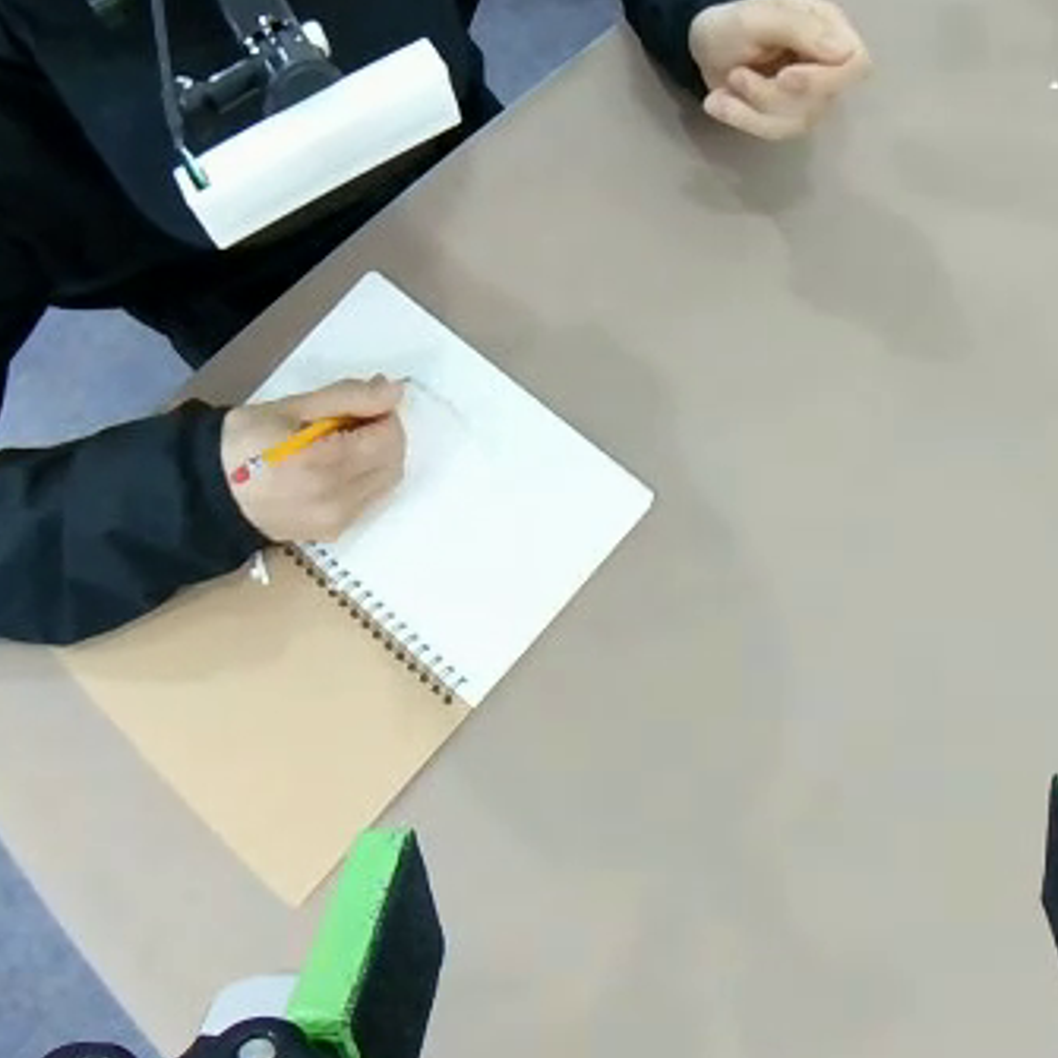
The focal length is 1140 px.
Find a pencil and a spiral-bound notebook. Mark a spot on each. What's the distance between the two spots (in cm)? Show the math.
Pencil: pixel (314, 434), depth ≈ 52.7 cm
Spiral-bound notebook: pixel (285, 702), depth ≈ 56.4 cm
Gap across the image ≈ 13.9 cm
Depth gap = 56.4 − 52.7 = 3.7 cm
Total distance = √(gap across the image² + depth gap²) = √(13.9² + 3.7²) = 14.4 cm
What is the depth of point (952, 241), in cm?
62.2
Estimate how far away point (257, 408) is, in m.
0.544
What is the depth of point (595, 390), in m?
0.605
